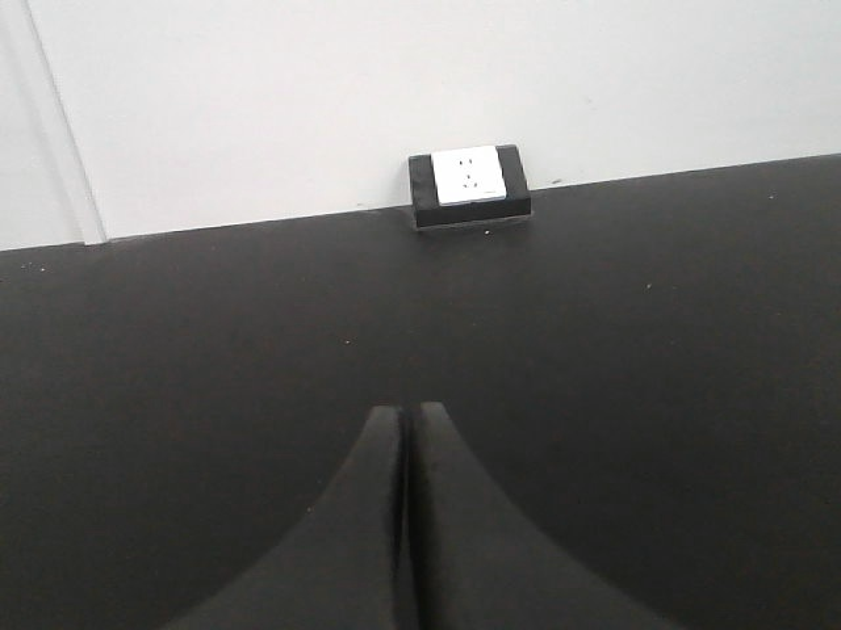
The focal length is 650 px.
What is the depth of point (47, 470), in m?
0.470
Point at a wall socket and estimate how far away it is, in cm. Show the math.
Location: (468, 173)
Opposite edges: (435, 179), (501, 171)
Apparent size = √((501 − 435)² + (179 − 171)²) = 66 px
Real size ≈ 8.5 cm
Depth = focal length × real size ÷ apparent size = 650 × 8.5 ÷ 66 = 83.7 cm
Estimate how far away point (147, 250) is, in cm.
83.4
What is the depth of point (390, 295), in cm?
65.8
